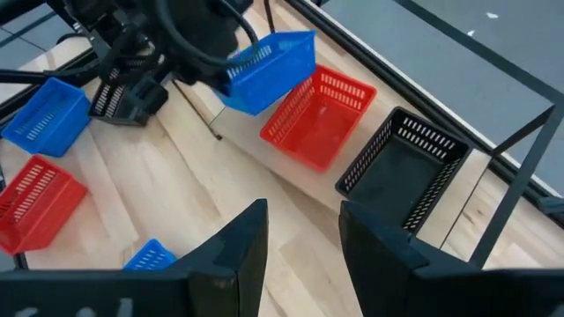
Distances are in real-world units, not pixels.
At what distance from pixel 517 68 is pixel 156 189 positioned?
70.69 inches

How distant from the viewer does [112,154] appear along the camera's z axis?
22.98 inches

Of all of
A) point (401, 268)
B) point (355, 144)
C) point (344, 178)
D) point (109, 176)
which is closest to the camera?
point (401, 268)

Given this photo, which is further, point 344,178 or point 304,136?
point 304,136

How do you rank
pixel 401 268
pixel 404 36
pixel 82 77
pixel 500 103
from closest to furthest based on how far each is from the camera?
pixel 401 268 → pixel 82 77 → pixel 500 103 → pixel 404 36

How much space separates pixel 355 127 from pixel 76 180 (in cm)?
50.9

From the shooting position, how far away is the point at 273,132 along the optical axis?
18.87 inches

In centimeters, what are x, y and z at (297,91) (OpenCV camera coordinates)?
(2.8, -11.8, 48.5)

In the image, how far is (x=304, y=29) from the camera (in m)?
0.650

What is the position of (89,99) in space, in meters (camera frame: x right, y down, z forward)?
(-0.442, -0.141, 0.657)

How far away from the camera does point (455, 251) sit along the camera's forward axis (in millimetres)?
416

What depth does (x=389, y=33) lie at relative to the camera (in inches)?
67.66

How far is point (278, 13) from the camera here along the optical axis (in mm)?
682

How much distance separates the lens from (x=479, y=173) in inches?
17.03

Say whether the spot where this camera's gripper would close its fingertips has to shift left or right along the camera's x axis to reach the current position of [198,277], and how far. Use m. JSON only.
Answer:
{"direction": "left", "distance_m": 0.021}

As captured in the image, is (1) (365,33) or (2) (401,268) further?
(1) (365,33)

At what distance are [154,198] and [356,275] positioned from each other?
50.9cm

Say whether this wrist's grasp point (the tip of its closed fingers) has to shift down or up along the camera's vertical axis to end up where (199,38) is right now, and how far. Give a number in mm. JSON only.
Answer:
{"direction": "up", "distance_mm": 126}

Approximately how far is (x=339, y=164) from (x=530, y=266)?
313 mm

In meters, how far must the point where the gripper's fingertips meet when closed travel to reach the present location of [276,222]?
0.378

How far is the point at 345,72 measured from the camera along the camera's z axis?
57.8cm

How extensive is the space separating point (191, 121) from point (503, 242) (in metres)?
0.582

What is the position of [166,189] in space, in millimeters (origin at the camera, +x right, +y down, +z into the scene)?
(-211, 54, 532)

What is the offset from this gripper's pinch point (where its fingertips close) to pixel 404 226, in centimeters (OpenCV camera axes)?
(16.9, 7.8, 30.8)

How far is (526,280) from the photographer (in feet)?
0.118

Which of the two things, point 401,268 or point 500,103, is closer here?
point 401,268

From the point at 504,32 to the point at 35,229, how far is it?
211.5 cm
